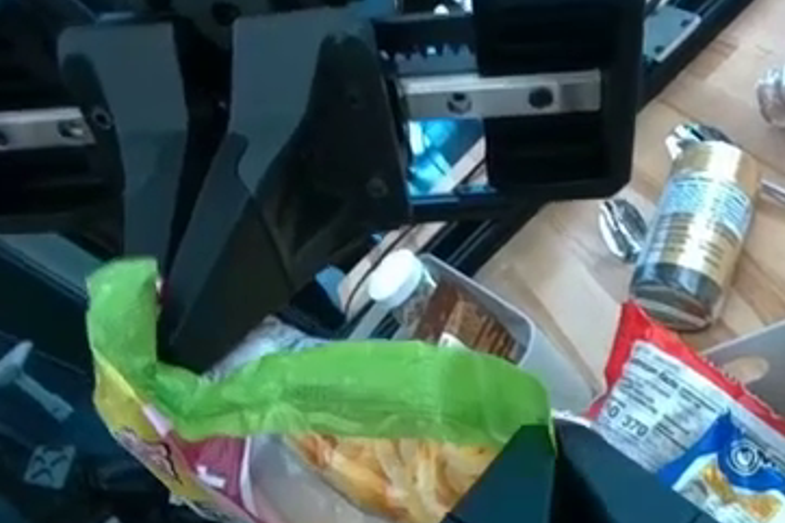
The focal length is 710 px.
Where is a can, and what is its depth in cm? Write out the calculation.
Pixel: (684, 272)
Edges: (654, 219), (740, 250)
Apparent size = √((740 − 654)² + (250 − 219)²) = 91 px
True size ≈ 5.6 cm
Distance from the camera = focal length × true size / apparent size = 710 × 5.6 / 91 = 43.7 cm
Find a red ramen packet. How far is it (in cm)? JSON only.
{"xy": [668, 393], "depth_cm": 31.4}
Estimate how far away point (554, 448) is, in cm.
9.9
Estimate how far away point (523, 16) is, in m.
0.155
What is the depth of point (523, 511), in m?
0.077
